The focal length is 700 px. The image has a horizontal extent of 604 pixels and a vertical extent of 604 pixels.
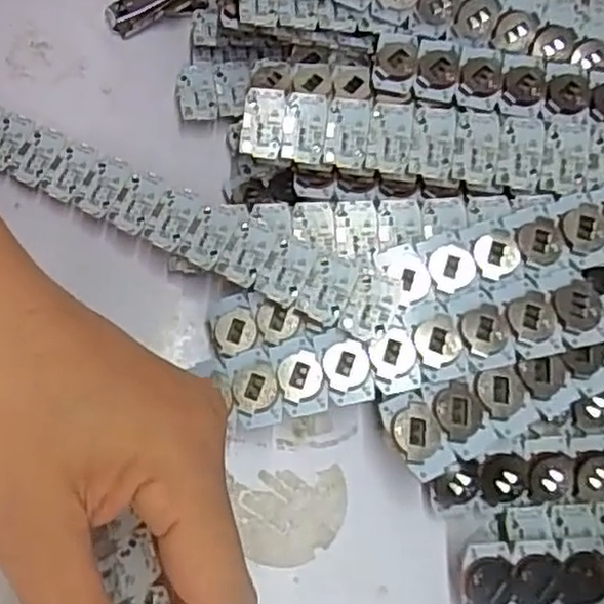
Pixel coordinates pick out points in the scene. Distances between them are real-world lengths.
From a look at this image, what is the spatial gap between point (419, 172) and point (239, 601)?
7.50 inches

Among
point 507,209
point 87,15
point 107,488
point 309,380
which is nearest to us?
point 107,488

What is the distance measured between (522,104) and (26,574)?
0.263 m

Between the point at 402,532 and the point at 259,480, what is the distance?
0.058m

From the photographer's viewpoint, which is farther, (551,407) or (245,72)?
(245,72)

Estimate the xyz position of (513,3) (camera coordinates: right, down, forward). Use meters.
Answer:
(0.091, -0.133, 0.322)

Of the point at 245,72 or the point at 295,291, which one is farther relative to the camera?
the point at 245,72

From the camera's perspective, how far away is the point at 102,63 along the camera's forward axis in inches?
13.47

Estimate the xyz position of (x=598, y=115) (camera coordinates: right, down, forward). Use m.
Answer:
(0.121, -0.081, 0.320)

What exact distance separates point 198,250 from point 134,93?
102mm

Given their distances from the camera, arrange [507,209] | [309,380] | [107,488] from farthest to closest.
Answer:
[507,209]
[309,380]
[107,488]

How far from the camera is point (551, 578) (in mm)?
291

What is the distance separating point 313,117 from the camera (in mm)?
303

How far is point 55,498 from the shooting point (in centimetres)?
18.1

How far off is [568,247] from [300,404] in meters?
0.124

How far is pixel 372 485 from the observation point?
0.308 metres

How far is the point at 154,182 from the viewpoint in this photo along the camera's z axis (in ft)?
0.997

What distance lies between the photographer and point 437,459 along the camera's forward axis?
0.282 metres

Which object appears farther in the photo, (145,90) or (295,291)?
(145,90)

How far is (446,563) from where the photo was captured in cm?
30.3

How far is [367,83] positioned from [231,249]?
0.097m

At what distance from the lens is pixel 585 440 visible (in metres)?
0.309

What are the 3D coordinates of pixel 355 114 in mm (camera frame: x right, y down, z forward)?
(21, -82, 306)
